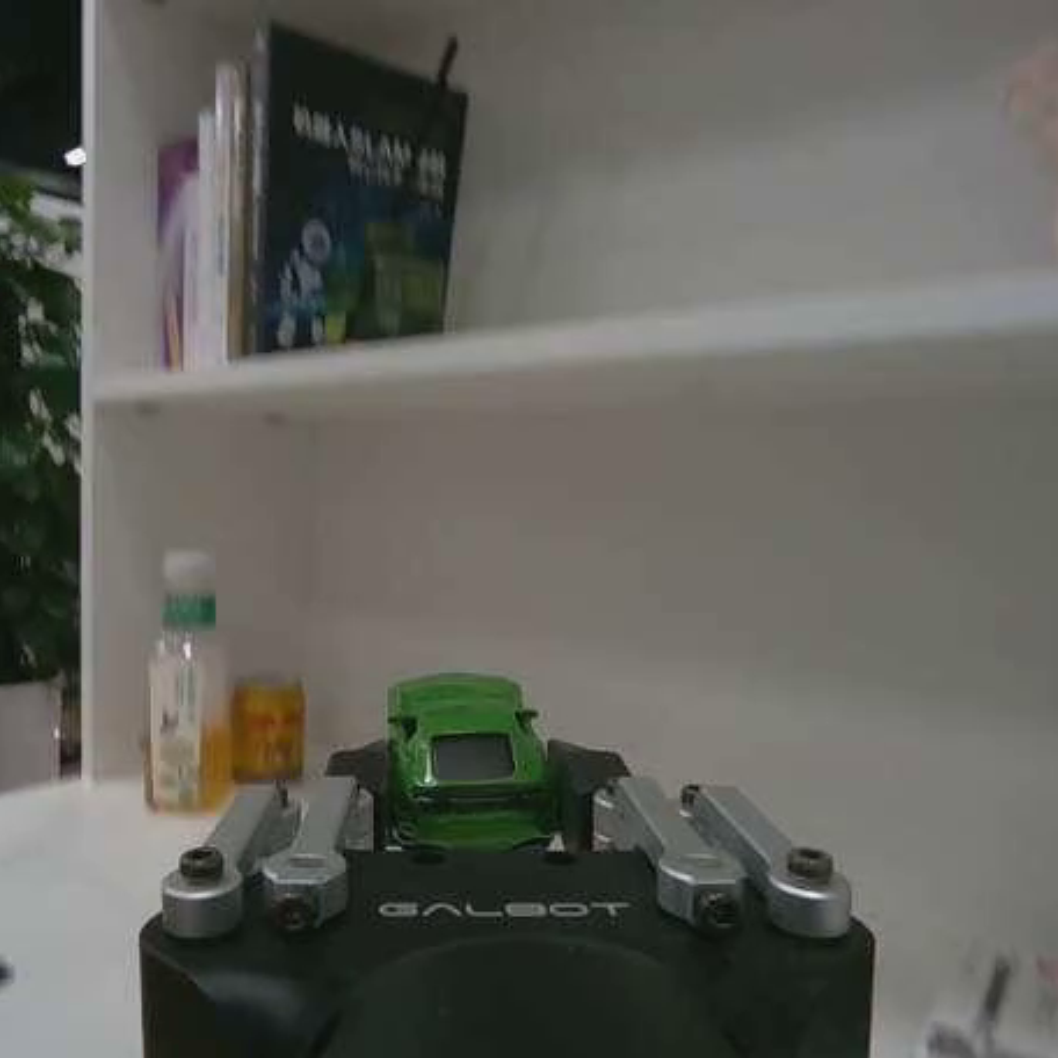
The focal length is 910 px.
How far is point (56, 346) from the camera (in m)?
2.354
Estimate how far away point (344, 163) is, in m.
0.698
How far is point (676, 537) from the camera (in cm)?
65.7
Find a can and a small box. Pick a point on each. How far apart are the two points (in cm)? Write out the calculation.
Can: at (265, 701), depth ≈ 76.5 cm
Small box: at (998, 1045), depth ≈ 40.6 cm
Gap in the image plane ≈ 40.6 cm
Depth gap = 76.5 - 40.6 = 35.9 cm
Total distance = √(gap in the image plane² + depth gap²) = √(40.6² + 35.9²) = 54.2 cm
